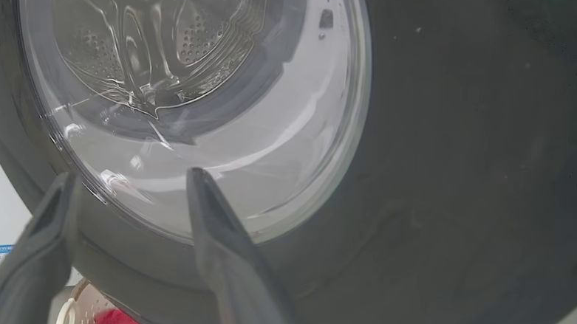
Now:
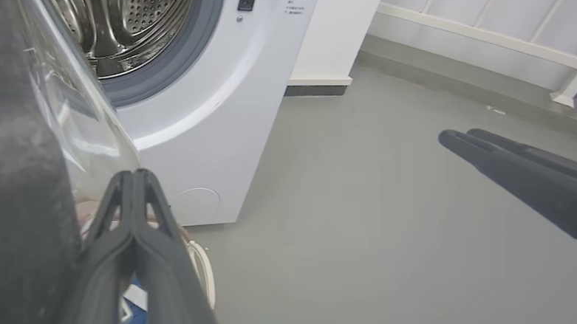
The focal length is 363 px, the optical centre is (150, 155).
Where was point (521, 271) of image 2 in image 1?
out of view
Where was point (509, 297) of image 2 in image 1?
out of view
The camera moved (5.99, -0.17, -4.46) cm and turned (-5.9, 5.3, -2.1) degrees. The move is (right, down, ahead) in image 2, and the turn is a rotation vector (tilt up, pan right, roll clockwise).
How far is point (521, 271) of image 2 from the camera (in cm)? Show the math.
Same point in image 1: out of view, so can't triangulate
Depth by eye ≈ 76.1 cm
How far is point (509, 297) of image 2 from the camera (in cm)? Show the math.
Same point in image 1: out of view, so can't triangulate
Depth by eye ≈ 70.7 cm
